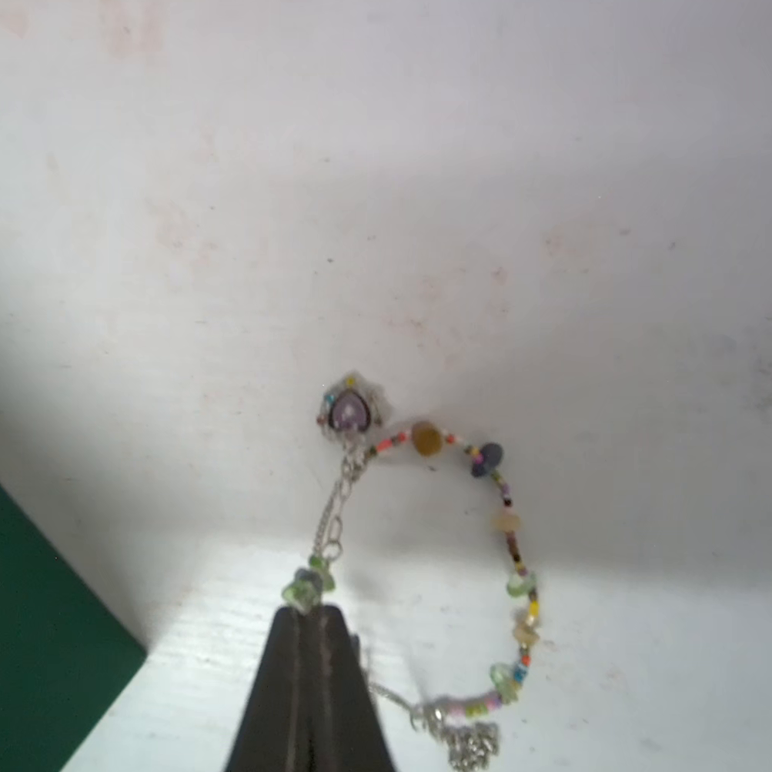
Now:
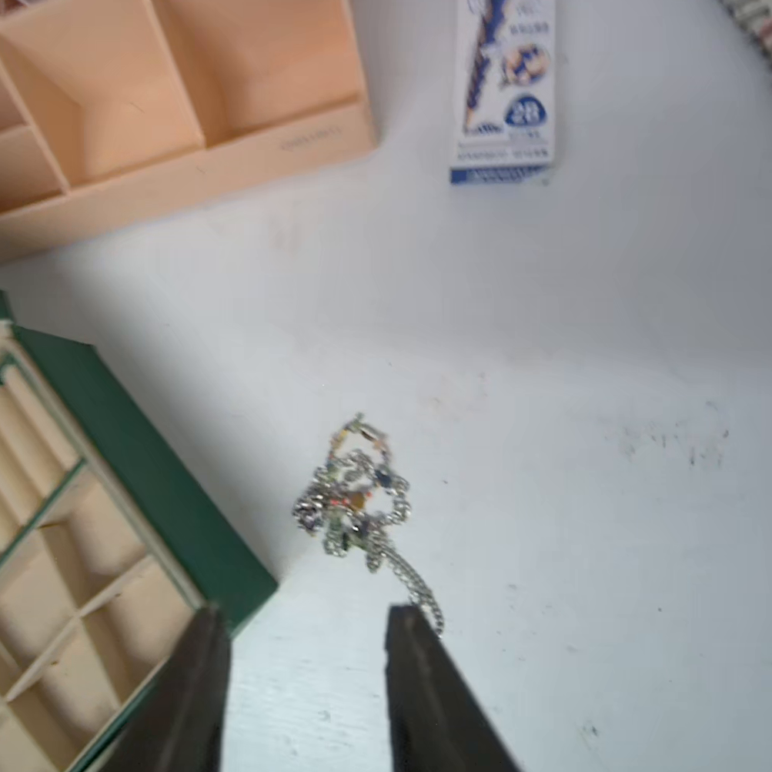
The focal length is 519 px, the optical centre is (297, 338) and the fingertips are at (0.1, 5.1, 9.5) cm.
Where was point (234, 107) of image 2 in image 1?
out of view
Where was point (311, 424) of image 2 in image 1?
[195, 374]
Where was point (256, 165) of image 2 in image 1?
out of view
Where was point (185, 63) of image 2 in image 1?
out of view
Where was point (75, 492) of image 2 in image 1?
out of view
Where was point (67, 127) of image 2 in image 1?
out of view
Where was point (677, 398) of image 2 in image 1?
out of view
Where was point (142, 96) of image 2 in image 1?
out of view
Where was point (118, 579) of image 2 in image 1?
out of view
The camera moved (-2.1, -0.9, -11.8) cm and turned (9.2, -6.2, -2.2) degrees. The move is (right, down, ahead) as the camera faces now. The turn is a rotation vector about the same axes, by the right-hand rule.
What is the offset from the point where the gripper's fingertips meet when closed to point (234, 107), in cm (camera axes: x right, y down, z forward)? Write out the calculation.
Match in image 1: out of view, so can't triangulate
Depth ≈ 29.0 cm
Right of the camera ≈ -3.6 cm
Down from the camera ≈ -12.0 cm
From the fingertips = (right, down, depth) − fingertips = (-3.6, -12.0, 29.0) − (0.1, 5.1, 9.5) = (-3.7, -17.1, 19.5) cm
Between the fingers? no
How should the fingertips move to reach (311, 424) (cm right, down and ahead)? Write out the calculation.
Match in image 1: (195, 374)
Lens distortion: small
With the camera's turn undone = (195, 374) rotated by (-9.2, 6.2, 2.2) degrees = (248, 455)
Shift in x = 248 − 311 = -63 px
Pixels from centre = 248 − 297 = -49 px
Depth = (focal length × move right − pixels from centre × move ahead) / shift = (519 × (-2.1) − (-49) × (-11.8)) / (-63) = (-1089.9 − 578.2) / (-63) = -1668.1 / (-63) = 26.5 cm
Right of the camera ≈ 0.7 cm
Down from the camera ≈ 4.1 cm
From the fingertips = (right, down, depth) − fingertips = (0.7, 4.1, 26.5) − (0.1, 5.1, 9.5) = (0.6, -1.0, 17.0) cm
Between the fingers? no
